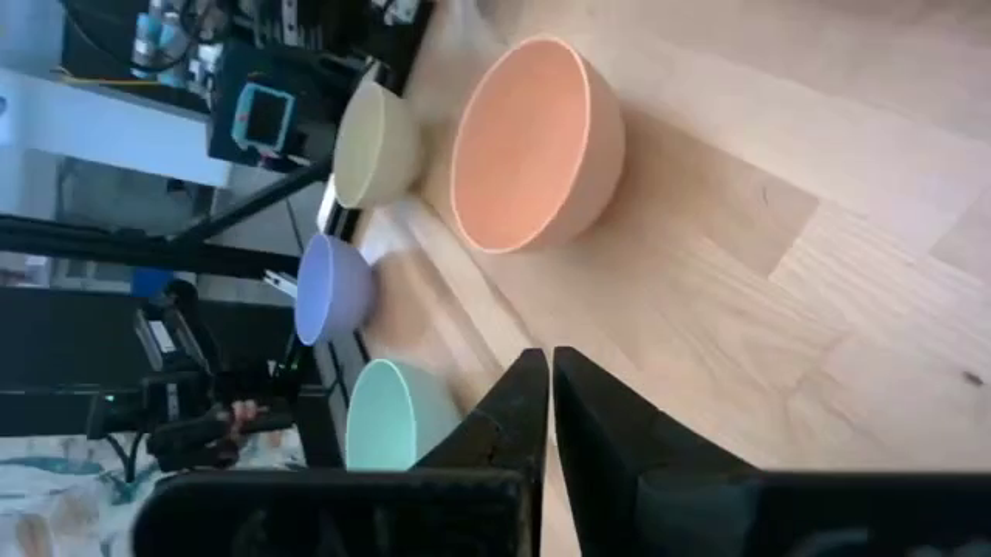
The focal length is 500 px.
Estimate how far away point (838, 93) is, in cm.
24.8
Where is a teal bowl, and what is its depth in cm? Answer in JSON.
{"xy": [380, 440], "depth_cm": 49.1}
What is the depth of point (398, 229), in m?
0.646
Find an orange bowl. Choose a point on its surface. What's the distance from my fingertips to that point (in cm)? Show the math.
Where the fingertips would meet: at (546, 366), depth ≈ 10.9 cm
Orange bowl: at (542, 140), depth ≈ 40.8 cm
Forward = object depth - fingertip depth = 40.8 - 10.9 = 29.9 cm
Right of the fingertips ≈ 2.6 cm
Down from the fingertips ≈ -13.4 cm
Straight-line distance = sqrt(forward^2 + right^2 + down^2) = sqrt(29.9^2 + 2.6^2 + (-13.4)^2) = 32.9 cm
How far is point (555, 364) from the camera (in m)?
0.099
